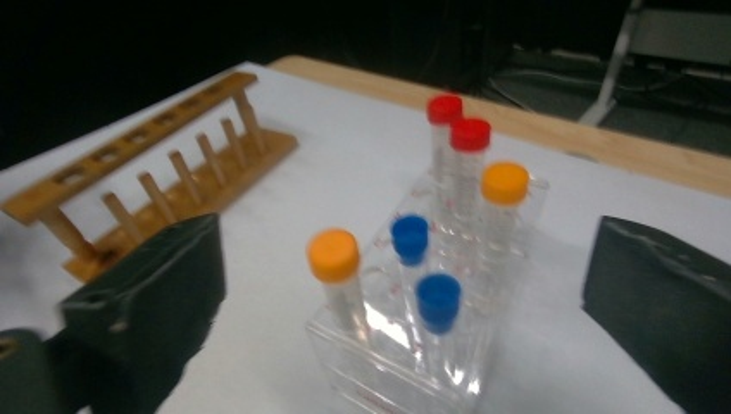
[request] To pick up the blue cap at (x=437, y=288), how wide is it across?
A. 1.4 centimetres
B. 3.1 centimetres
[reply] A
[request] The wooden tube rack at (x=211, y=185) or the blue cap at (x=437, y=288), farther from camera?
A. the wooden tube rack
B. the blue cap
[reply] A
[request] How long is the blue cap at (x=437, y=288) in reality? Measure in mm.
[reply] 22 millimetres.
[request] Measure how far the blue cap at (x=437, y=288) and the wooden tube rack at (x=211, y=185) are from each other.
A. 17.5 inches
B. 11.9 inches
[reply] B
